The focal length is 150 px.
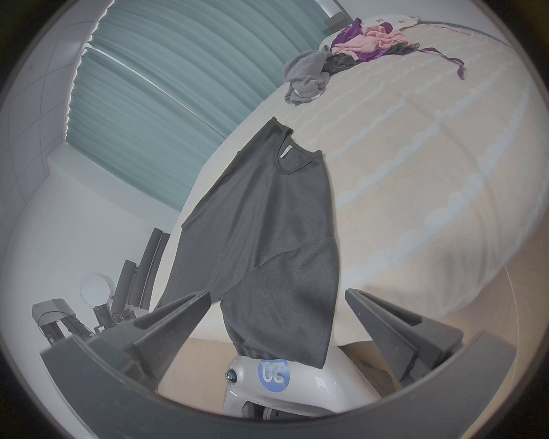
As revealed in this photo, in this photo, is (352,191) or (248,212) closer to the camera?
(352,191)

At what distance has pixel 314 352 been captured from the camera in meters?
0.105

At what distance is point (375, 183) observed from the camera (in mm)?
134

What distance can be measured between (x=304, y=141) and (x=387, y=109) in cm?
15.3

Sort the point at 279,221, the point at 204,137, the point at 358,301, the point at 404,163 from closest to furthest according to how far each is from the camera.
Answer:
the point at 358,301, the point at 404,163, the point at 279,221, the point at 204,137

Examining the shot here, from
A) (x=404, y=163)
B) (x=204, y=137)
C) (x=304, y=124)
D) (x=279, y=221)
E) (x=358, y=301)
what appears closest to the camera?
(x=358, y=301)

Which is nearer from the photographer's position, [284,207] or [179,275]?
[284,207]

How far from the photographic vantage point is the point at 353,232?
130 millimetres

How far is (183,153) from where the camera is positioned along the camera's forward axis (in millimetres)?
1648

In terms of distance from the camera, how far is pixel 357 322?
0.318 ft

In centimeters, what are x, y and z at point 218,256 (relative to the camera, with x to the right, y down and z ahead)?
(-10.6, 7.2, 27.1)

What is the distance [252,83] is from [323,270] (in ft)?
5.736

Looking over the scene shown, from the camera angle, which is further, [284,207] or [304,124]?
[304,124]

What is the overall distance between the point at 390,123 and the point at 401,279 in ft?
0.629

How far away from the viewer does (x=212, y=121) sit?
140.4cm

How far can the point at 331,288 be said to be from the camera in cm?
11.7

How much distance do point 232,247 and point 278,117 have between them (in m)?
0.456

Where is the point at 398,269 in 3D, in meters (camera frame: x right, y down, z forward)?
(0.096, 0.038, 0.090)

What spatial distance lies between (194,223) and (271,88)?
153.6cm

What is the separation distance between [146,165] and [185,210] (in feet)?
5.310

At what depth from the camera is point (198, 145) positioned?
160.1 cm

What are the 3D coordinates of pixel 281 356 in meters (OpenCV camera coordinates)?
(0.007, 0.139, 0.117)

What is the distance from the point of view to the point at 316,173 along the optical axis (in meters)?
0.194
